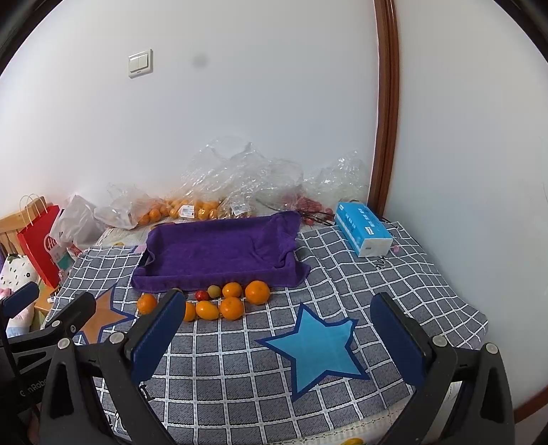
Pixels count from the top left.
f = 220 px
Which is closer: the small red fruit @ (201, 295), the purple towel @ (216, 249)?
The small red fruit.
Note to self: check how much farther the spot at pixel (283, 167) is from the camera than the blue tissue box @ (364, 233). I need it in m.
Roughly 0.111 meters.
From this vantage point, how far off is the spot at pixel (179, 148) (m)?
Roughly 0.630 meters.
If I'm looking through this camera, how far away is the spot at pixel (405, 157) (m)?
Roughly 0.595 meters.
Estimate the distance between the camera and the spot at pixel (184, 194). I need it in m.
Roughly 0.640 meters.
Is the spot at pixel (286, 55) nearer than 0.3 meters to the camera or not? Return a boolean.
False
